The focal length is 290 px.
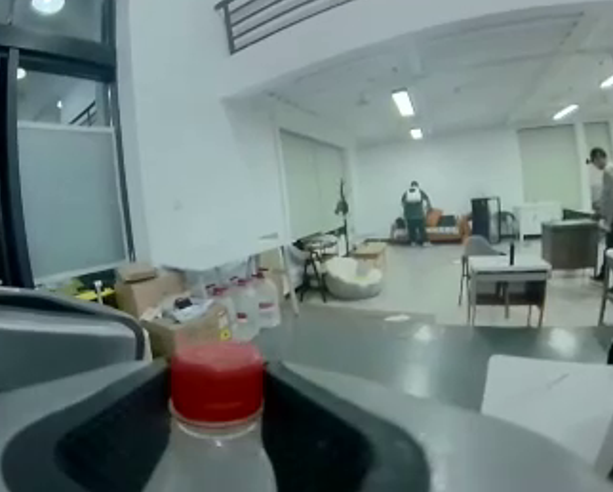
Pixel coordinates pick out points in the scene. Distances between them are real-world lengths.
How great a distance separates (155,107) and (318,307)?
2.854m

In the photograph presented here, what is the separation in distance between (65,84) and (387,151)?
23.125 ft

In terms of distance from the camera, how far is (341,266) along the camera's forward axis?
14.914ft

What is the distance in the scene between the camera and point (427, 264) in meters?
5.678

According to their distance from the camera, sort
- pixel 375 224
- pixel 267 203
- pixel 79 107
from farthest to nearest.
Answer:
pixel 375 224, pixel 267 203, pixel 79 107

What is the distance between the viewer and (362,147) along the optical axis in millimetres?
7497

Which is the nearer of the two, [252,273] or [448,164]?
[252,273]

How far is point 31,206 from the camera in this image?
1430 millimetres

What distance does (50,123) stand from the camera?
155.5 cm

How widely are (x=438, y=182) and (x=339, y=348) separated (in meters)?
6.045

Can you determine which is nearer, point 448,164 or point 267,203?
point 267,203

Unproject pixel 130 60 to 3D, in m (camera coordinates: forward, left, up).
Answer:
(1.822, 1.424, 1.615)

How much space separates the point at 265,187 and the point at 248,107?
3.566 feet

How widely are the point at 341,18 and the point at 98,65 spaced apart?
2258mm

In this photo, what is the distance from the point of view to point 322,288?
4.392 m

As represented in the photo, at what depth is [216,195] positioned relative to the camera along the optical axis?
2.863 metres

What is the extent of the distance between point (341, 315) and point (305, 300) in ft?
3.705

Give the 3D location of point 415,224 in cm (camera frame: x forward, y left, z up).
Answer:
(737.2, -277.6, 52.0)

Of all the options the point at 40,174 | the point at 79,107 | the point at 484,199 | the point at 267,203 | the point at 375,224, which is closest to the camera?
the point at 40,174

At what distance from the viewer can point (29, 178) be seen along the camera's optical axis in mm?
1396

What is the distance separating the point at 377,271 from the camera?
456.0 centimetres

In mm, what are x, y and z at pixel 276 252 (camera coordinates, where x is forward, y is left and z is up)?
(2962, 298, -71)

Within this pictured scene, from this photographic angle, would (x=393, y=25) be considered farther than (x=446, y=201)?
No
